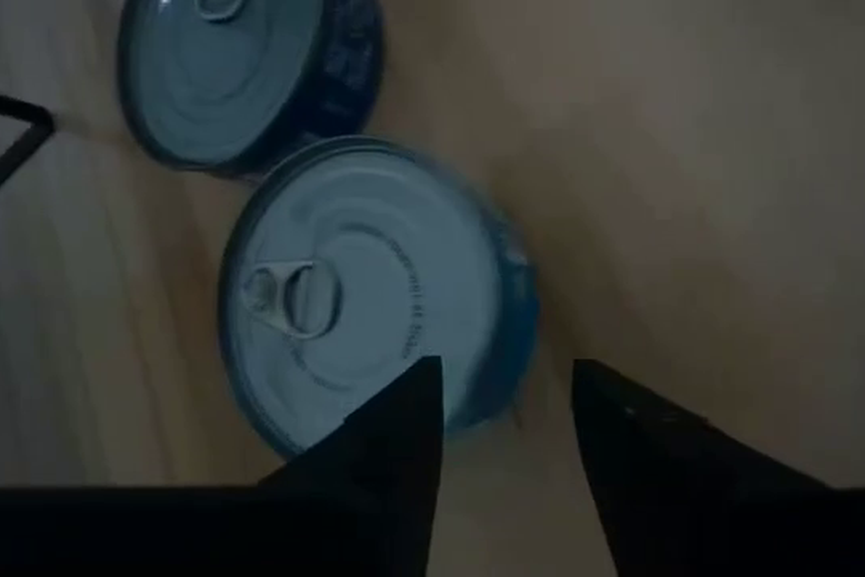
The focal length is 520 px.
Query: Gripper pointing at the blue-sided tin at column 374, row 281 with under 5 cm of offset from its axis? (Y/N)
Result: Y.
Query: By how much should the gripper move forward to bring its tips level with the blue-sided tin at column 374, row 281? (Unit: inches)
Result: 0.6
